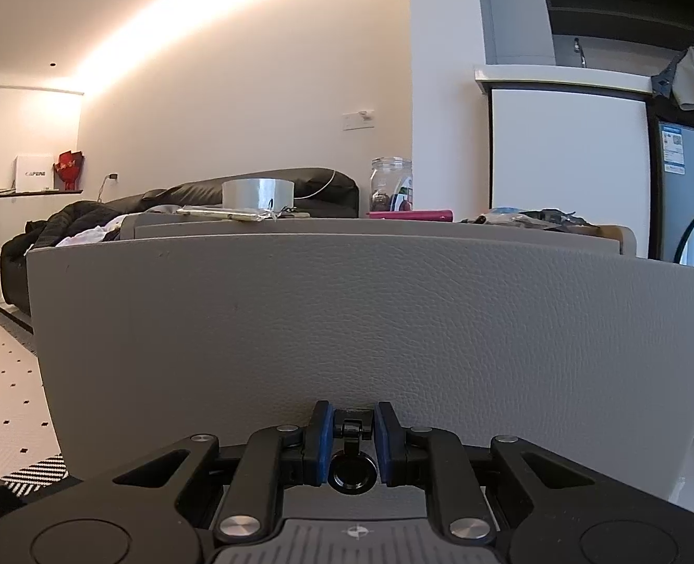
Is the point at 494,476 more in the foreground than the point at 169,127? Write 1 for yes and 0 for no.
1
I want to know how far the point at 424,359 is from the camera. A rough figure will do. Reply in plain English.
The depth at the point at 424,359 is 5 in.
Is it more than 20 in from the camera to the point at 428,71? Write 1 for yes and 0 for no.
1
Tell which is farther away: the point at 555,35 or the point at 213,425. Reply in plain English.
Depth comparison of the point at 555,35 and the point at 213,425: the farther is the point at 555,35.
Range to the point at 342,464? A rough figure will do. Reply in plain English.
The depth of the point at 342,464 is 5 in.
